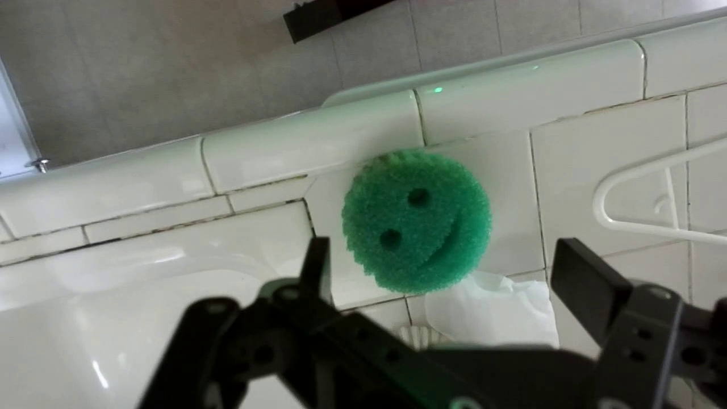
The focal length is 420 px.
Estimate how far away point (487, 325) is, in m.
0.321
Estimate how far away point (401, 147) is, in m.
0.296
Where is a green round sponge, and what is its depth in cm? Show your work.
Position in the image: (417, 221)
Opposite edges: (342, 221), (491, 221)
Size in the image = 491 − 342 = 149 px
True size ≈ 9.7 cm
Distance = focal length × true size ÷ size in the image = 420 × 9.7 ÷ 149 = 27.3 cm
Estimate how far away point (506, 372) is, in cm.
8.8
